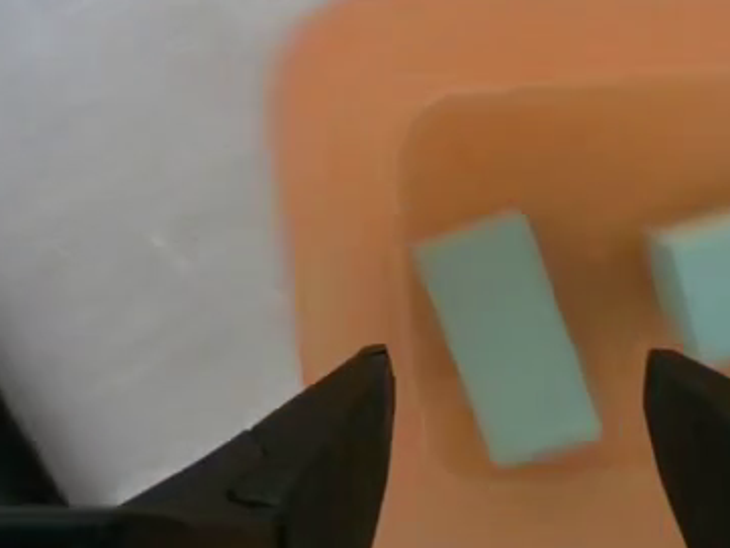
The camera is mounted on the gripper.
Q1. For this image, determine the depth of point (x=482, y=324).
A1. Approx. 6.2 in.

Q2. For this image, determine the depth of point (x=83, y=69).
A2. Approx. 7.6 in.

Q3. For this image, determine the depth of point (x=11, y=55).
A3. Approx. 7.7 in.

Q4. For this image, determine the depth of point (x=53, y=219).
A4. Approx. 7.9 in.

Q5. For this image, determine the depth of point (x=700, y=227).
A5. Approx. 5.6 in.

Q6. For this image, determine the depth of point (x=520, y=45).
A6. Approx. 6.5 in.

